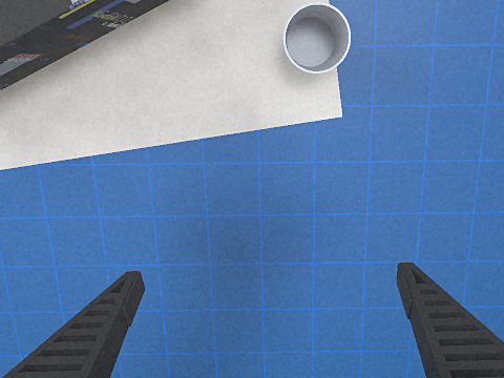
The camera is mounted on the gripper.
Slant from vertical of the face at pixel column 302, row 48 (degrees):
90
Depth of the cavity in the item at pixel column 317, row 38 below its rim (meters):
0.064
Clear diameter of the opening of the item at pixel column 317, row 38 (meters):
0.039
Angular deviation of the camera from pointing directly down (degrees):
17
